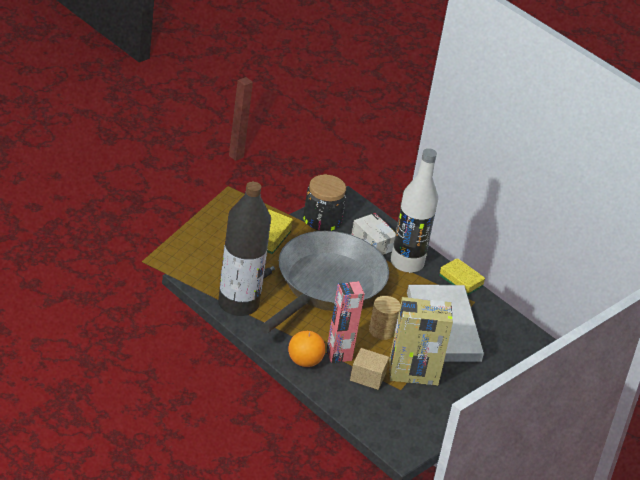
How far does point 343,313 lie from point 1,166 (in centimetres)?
220.1

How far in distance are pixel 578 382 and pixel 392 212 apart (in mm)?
2068

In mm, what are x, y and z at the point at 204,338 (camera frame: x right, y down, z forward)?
(-326, 278, 4925)

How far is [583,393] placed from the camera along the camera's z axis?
3.52 metres

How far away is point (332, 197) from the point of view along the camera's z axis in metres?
3.86

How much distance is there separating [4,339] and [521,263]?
1536 mm

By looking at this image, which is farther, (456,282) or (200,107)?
(200,107)

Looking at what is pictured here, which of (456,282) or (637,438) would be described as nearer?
(456,282)

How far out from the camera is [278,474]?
4.56 m

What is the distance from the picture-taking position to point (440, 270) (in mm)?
3850

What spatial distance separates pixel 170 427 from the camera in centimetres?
463.9

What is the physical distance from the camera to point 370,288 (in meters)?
3.79

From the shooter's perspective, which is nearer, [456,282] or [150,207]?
[456,282]

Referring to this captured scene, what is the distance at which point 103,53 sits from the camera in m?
5.97

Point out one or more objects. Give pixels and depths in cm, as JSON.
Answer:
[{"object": "box", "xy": [374, 232], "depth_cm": 387.4}, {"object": "sponge", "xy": [462, 276], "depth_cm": 382.6}]

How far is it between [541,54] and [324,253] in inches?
25.40

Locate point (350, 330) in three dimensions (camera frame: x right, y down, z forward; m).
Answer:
(0.062, 0.184, 3.546)

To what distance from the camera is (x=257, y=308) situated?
369.0cm
